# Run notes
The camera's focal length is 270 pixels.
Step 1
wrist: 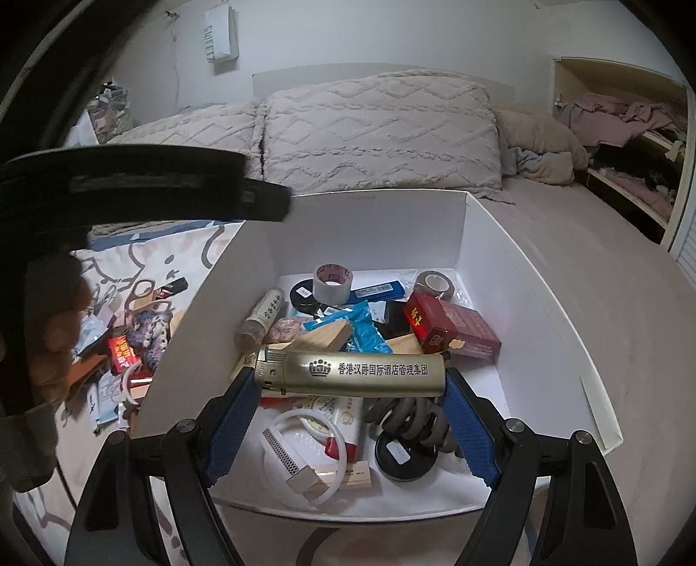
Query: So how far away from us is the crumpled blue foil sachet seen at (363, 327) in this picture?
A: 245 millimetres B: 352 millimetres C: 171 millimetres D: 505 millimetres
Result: A
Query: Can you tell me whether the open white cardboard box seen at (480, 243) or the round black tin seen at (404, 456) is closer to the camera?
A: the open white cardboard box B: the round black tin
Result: B
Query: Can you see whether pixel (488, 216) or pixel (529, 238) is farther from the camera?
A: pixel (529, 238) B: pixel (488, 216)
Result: A
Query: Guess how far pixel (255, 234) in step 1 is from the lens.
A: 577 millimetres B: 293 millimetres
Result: B
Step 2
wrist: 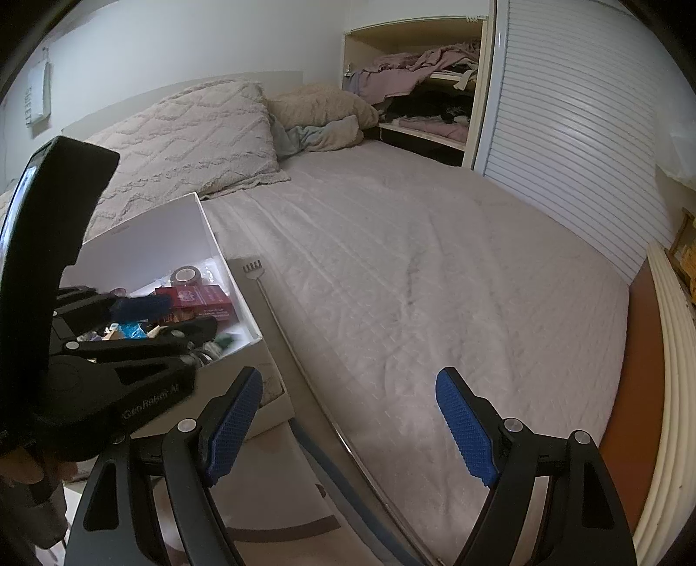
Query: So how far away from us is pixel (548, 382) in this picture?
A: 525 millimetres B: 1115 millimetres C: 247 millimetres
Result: C
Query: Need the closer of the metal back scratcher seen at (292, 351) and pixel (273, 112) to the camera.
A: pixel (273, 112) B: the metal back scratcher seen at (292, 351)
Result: B
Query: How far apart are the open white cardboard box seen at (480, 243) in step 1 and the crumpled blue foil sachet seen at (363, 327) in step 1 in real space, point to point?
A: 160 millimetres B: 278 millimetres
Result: A
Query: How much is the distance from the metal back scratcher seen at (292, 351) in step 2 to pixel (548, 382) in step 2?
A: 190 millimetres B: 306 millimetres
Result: B
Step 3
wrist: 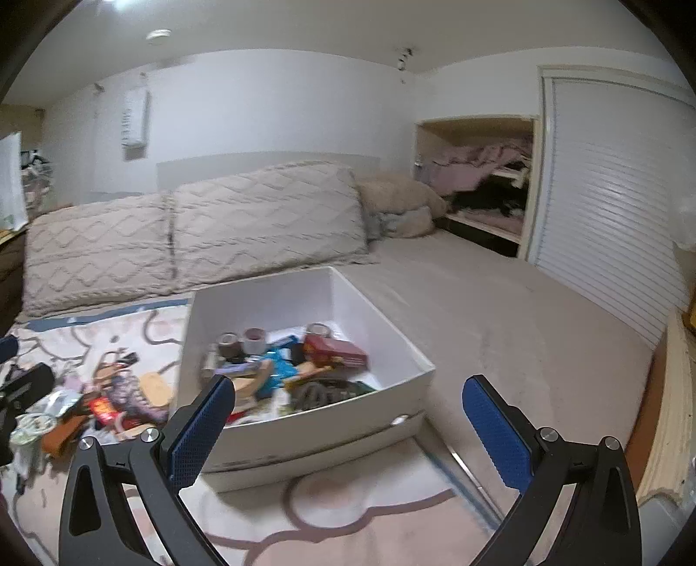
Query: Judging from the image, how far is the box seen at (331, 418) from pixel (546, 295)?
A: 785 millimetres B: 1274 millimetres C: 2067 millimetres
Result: A
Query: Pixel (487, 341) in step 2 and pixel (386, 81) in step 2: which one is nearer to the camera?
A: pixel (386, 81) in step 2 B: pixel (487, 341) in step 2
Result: B
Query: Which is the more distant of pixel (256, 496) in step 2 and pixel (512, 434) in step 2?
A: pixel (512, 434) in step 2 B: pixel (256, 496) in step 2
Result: B
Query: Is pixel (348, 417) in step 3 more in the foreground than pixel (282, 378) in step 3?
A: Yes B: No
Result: A
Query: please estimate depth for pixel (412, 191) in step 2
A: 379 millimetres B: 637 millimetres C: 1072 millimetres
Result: B
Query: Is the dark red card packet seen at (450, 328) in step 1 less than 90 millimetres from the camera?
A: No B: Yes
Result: A
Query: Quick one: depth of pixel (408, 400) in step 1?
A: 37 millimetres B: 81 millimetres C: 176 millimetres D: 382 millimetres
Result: C
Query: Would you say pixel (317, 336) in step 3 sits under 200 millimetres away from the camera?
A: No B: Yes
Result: A
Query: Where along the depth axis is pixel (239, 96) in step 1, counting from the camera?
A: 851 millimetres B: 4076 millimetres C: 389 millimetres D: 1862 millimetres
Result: A
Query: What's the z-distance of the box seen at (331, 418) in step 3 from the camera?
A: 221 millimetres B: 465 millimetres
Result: A
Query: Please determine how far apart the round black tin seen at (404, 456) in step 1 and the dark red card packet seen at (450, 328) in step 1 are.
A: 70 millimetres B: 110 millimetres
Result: B
